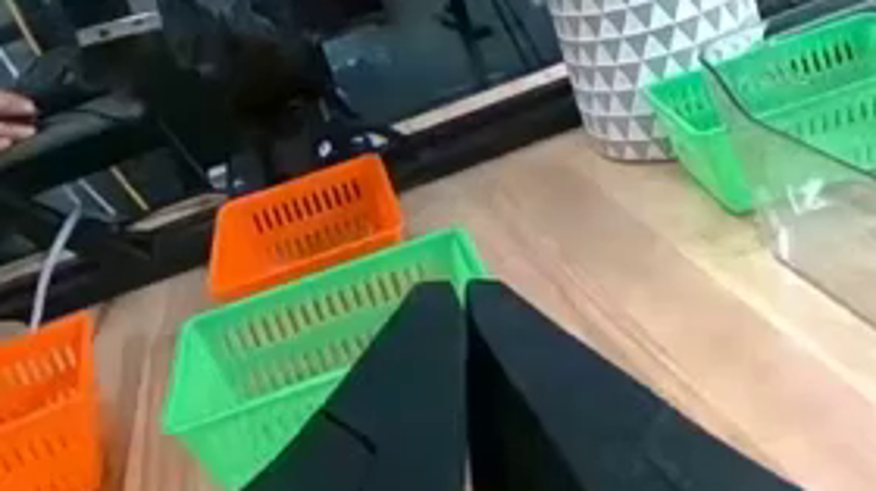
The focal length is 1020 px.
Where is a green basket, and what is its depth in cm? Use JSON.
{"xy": [270, 348], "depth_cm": 48.6}
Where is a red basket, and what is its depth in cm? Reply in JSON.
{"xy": [326, 220], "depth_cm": 61.5}
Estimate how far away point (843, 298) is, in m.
0.45
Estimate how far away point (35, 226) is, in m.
0.76
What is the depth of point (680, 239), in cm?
55.1
